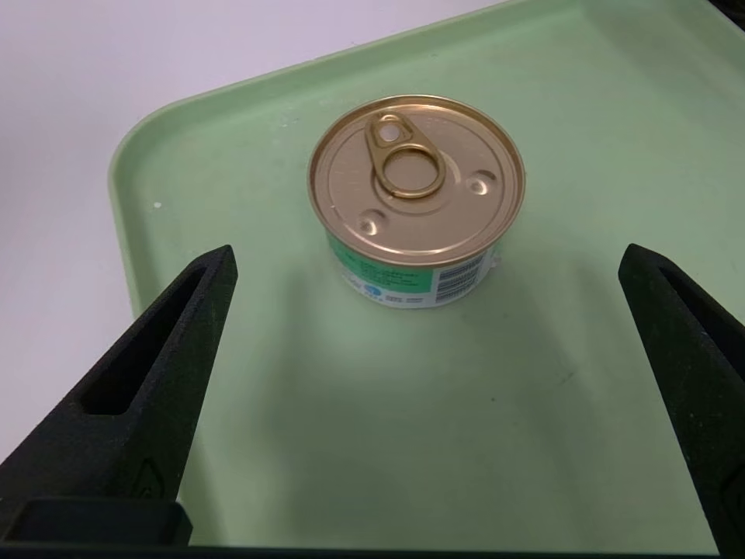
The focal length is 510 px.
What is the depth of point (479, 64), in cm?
22.8
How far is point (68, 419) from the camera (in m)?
0.071
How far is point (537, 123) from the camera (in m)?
0.211
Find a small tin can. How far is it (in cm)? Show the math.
Position in the image: (414, 164)
Edge pixels: (379, 99), (466, 293)
Apparent span = sqrt((466 - 379)^2 + (293 - 99)^2) = 213 px
Physical span: about 7.2 cm
Depth = focal length * physical span / apparent span = 510 * 7.2 / 213 = 17.2 cm
